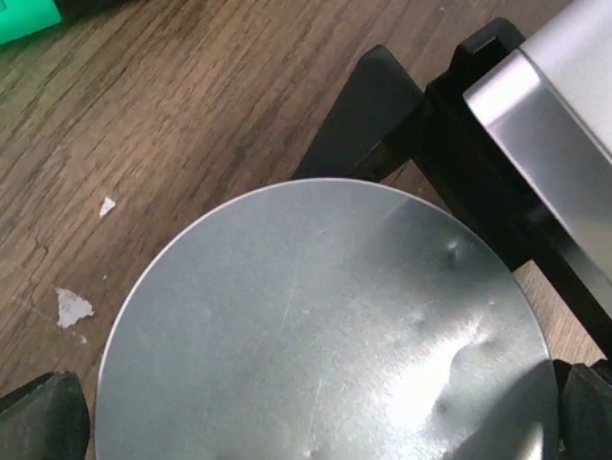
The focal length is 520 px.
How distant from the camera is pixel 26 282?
0.20 m

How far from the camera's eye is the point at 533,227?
0.387 ft

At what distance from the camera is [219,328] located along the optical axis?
0.329 feet

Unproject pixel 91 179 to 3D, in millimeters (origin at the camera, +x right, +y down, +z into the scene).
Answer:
(-86, -20, 207)

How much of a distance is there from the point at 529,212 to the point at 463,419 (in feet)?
0.17

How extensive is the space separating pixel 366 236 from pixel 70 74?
174 millimetres

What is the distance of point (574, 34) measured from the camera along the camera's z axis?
60 millimetres

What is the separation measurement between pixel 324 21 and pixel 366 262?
0.539ft

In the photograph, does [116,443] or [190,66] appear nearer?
[116,443]

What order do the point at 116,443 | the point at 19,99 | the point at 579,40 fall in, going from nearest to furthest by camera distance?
1. the point at 579,40
2. the point at 116,443
3. the point at 19,99

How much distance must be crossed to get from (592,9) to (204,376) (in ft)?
0.28

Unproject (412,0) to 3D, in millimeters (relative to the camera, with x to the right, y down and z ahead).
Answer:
(50, -108, 238)

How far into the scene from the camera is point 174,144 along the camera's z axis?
0.21 m

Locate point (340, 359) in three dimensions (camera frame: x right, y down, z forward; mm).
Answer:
(7, 25, 100)

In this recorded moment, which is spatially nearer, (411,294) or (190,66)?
(411,294)

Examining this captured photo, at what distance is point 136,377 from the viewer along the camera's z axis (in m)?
0.10

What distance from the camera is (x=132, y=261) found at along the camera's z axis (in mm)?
200

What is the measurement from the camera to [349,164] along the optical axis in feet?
0.42

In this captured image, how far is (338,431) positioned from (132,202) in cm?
14.1

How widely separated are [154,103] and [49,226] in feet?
0.21

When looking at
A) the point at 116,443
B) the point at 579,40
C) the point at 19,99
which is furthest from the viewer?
the point at 19,99

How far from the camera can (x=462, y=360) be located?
0.318 ft

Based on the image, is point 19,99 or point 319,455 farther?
point 19,99
